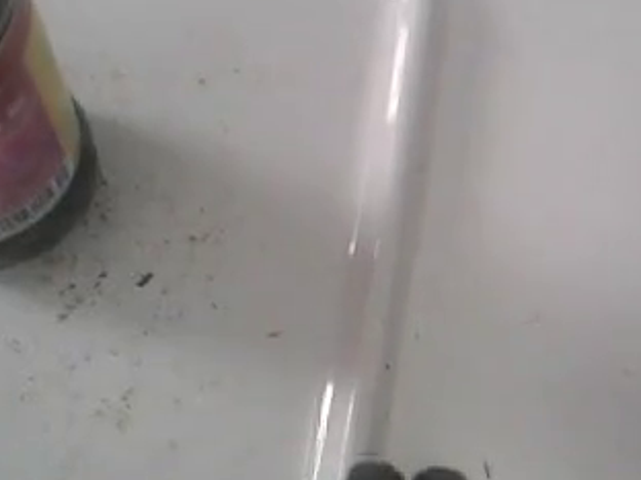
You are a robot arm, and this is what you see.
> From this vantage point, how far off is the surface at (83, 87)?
approx. 35 cm
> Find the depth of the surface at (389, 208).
approx. 35 cm
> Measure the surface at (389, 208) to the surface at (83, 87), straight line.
approx. 11 cm
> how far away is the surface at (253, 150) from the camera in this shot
approx. 35 cm
